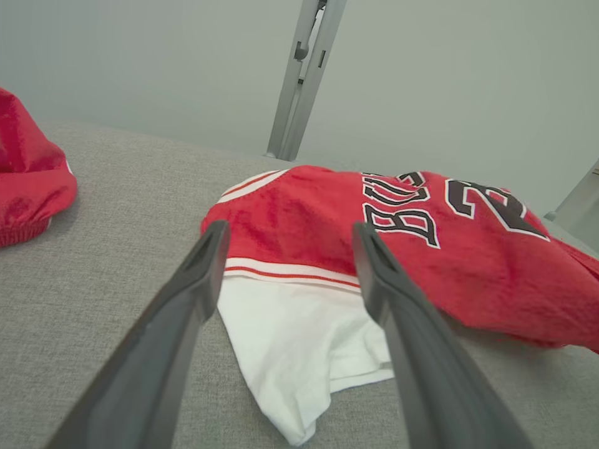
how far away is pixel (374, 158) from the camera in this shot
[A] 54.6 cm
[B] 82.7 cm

B

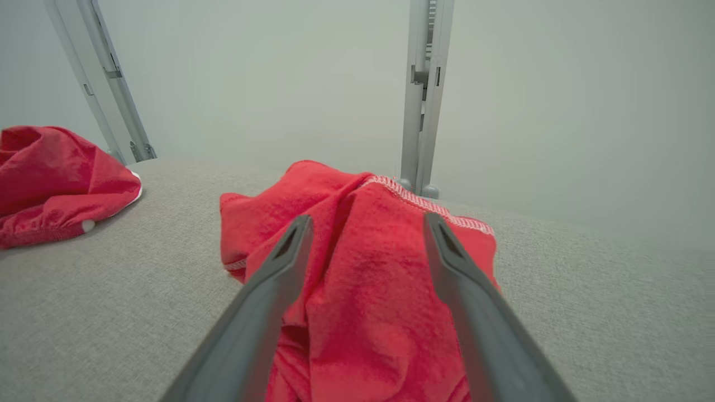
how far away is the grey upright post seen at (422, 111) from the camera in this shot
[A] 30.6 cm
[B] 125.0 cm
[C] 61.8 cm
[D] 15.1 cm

C

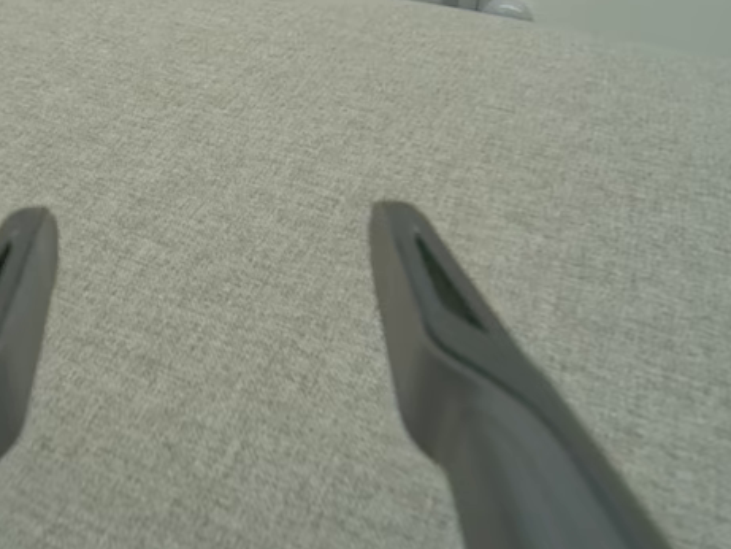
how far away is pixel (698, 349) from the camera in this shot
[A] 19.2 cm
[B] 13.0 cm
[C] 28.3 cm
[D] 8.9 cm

A

